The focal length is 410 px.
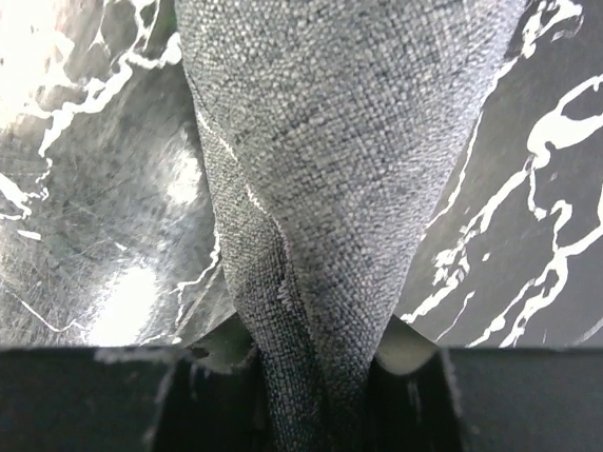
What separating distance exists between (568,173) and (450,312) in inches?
2.90

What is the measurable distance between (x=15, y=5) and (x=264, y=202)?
0.08 metres

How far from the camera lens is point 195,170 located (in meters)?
0.13

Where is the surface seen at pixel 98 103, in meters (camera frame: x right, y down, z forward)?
(-0.056, -0.034, 0.116)

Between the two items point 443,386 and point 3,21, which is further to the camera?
point 3,21

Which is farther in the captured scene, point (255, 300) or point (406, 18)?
point (255, 300)

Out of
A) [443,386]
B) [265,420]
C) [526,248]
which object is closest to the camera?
[443,386]

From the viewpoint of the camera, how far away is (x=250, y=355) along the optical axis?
0.241 feet

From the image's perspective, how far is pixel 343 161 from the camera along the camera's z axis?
0.226 feet

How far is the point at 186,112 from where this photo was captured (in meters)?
0.12

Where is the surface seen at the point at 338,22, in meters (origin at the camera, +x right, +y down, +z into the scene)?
(0.006, -0.030, 0.061)

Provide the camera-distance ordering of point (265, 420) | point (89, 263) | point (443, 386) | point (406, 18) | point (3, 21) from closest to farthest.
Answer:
point (443, 386) < point (406, 18) < point (265, 420) < point (3, 21) < point (89, 263)

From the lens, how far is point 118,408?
3.3 centimetres

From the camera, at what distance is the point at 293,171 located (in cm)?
7.1

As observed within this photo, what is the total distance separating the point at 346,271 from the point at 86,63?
3.53 inches

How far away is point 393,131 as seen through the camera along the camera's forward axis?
0.219 feet

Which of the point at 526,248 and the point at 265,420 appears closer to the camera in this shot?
the point at 265,420

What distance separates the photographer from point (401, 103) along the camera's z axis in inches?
2.55

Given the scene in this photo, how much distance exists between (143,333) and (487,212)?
0.14m

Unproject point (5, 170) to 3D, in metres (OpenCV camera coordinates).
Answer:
(-0.086, -0.016, 0.123)

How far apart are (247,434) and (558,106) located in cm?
13.7

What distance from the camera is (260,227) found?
0.262 feet

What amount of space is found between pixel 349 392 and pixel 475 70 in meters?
0.07
